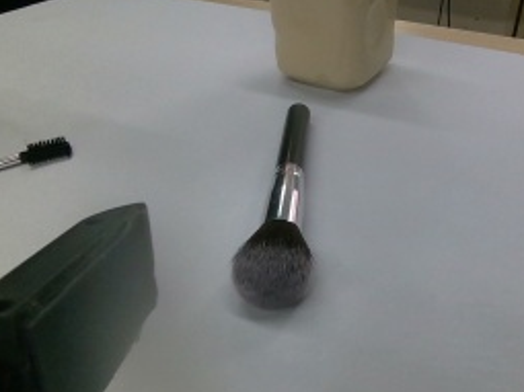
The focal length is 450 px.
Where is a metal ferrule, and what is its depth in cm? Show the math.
Location: (286, 193)
Edges: (271, 190), (303, 196)
Apparent size = √((303 − 271)² + (196 − 190)²) = 33 px
Physical size ≈ 1.7 cm
Depth = focal length × physical size ÷ apparent size = 450 × 1.7 ÷ 33 = 23.2 cm
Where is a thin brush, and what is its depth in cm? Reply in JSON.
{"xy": [48, 150], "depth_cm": 28.7}
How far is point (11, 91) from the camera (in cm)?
37.1
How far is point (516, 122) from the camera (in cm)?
31.1
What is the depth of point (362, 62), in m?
0.336
